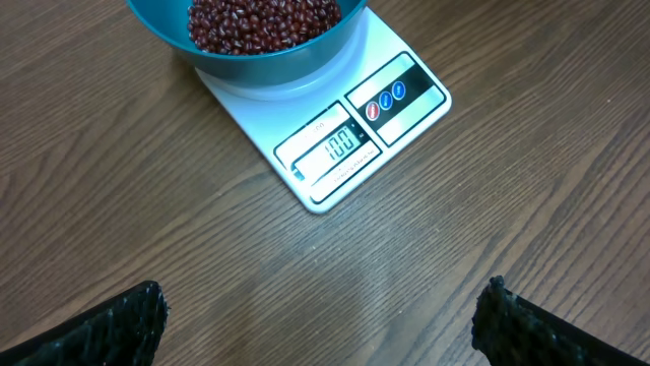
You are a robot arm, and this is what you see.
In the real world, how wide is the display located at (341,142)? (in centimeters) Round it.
Looks like 2 centimeters.
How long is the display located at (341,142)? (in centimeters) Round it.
Around 5 centimeters long.
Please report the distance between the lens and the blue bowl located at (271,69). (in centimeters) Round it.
It's about 20 centimeters away.
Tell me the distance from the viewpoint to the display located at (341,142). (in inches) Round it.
It's about 10 inches away.
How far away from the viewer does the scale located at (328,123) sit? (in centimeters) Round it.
Close to 26 centimeters.
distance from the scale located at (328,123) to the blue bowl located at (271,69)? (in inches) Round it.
They're about 3 inches apart.
